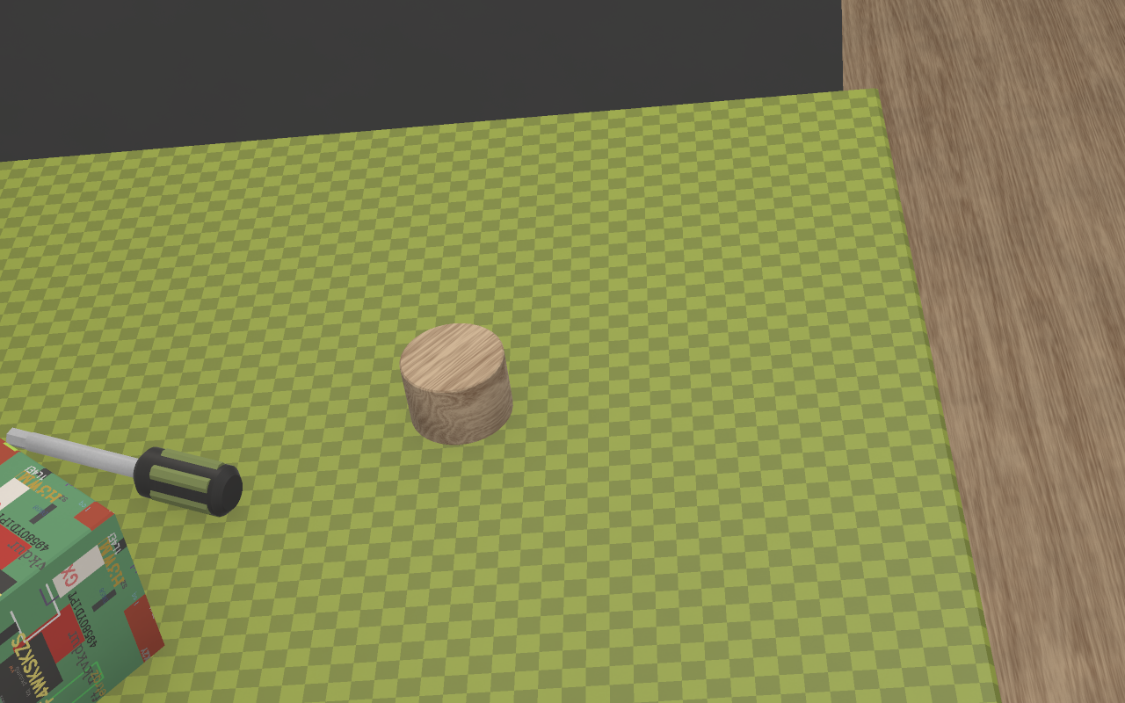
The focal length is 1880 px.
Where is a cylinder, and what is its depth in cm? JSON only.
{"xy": [456, 383], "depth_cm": 71.9}
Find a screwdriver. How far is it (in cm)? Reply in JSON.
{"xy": [151, 472], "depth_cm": 71.4}
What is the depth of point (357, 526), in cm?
70.7
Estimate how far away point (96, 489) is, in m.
0.739
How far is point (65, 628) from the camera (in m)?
0.630
